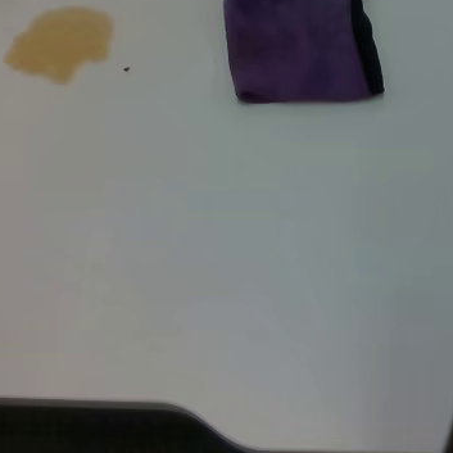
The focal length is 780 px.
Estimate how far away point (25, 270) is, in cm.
50.7
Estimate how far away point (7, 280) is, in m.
0.503
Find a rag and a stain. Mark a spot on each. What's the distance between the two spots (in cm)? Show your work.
Rag: at (302, 44), depth ~ 59.5 cm
Stain: at (59, 44), depth ~ 60.5 cm
Offset in the image plane ~ 18.7 cm
Depth offset = 60.5 - 59.5 = 1.0 cm
Total distance = sqrt(offset in the image plane**2 + depth offset**2) = sqrt(18.7**2 + 1.0**2) = 18.7 cm
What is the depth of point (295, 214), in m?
0.529
